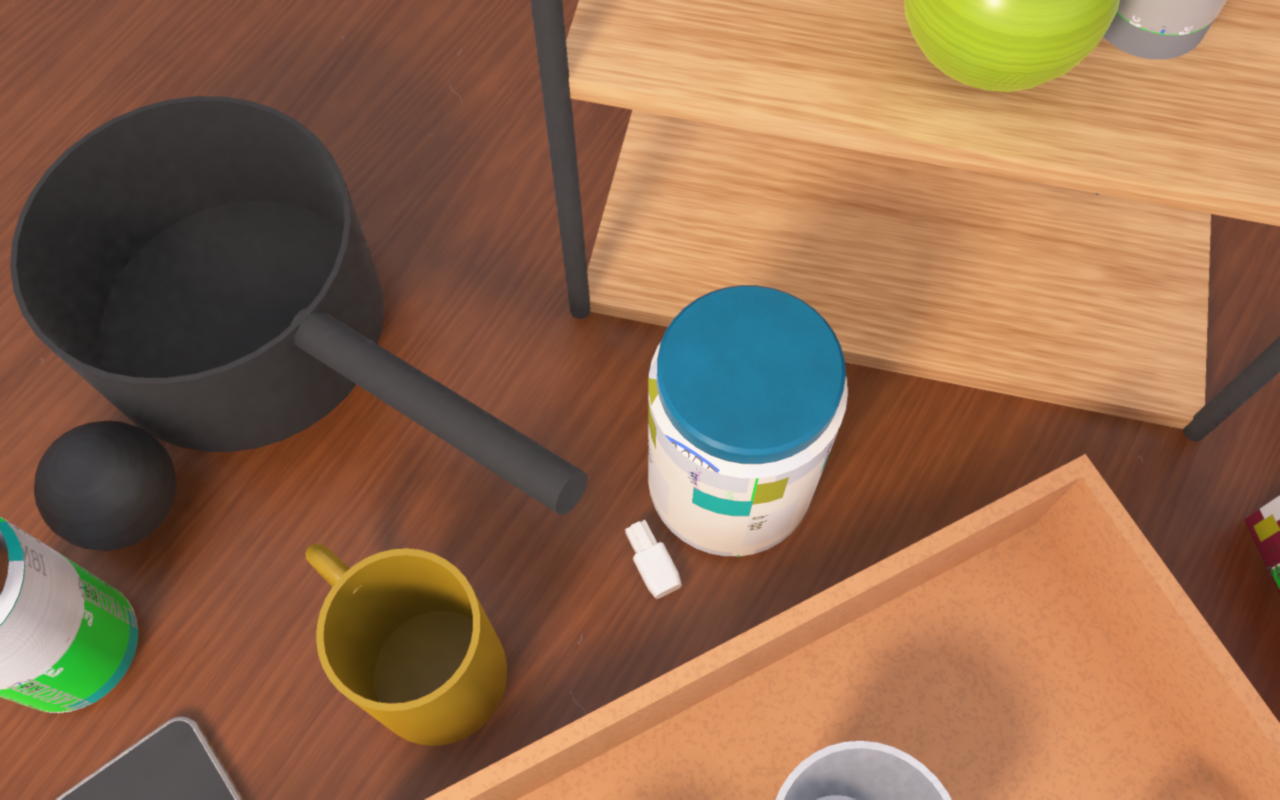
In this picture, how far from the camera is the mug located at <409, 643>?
59.5 cm
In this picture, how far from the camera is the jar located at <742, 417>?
49.3 cm
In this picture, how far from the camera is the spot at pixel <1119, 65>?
49.2 cm
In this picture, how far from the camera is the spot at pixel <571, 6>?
77.1 cm
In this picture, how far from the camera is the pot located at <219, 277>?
68.4 cm
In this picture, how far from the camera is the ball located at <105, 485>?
56.9 cm
